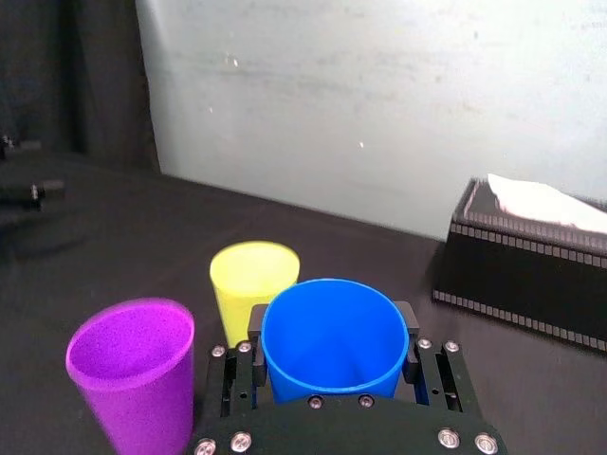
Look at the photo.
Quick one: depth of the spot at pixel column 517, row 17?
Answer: Somewhere near 56.4 centimeters.
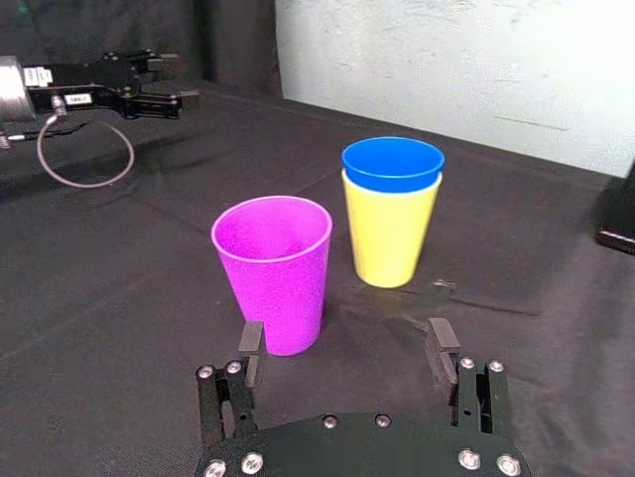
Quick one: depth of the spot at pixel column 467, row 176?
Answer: Somewhere near 42.6 centimeters.
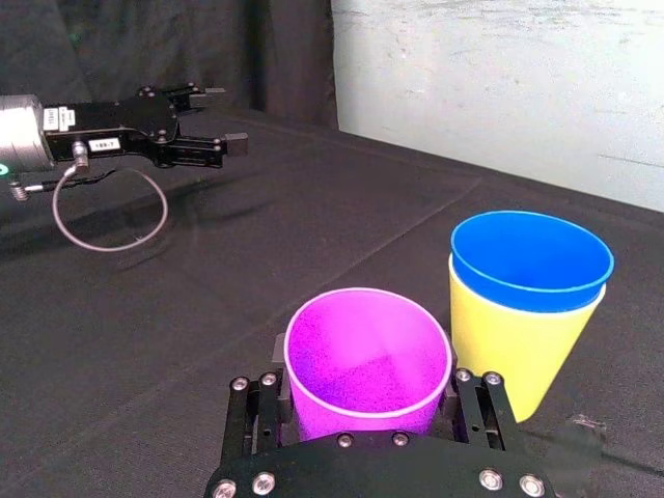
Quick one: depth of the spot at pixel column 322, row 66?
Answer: Somewhere near 83.1 centimeters.
